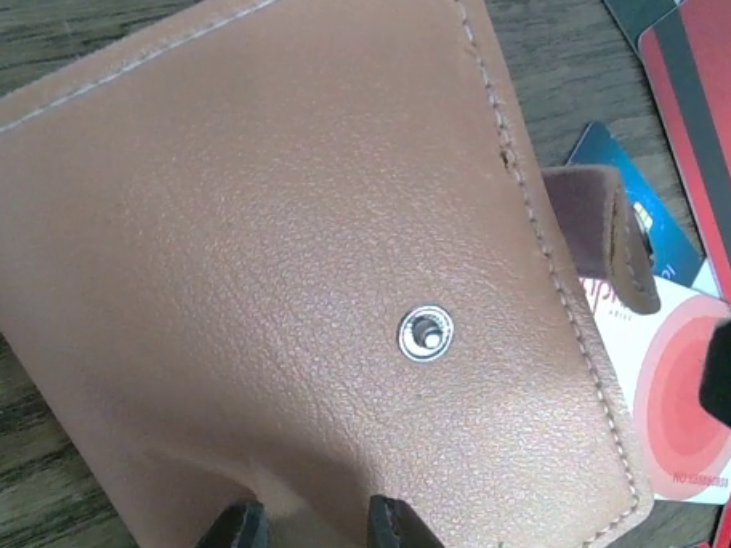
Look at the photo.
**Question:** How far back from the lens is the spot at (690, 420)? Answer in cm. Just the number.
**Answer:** 17.0

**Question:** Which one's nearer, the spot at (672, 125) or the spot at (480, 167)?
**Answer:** spot at (480, 167)

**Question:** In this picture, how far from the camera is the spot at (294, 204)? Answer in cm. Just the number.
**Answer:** 8.1

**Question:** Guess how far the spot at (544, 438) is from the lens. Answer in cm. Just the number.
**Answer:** 10.0

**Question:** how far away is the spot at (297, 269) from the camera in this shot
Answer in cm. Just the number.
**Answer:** 8.2

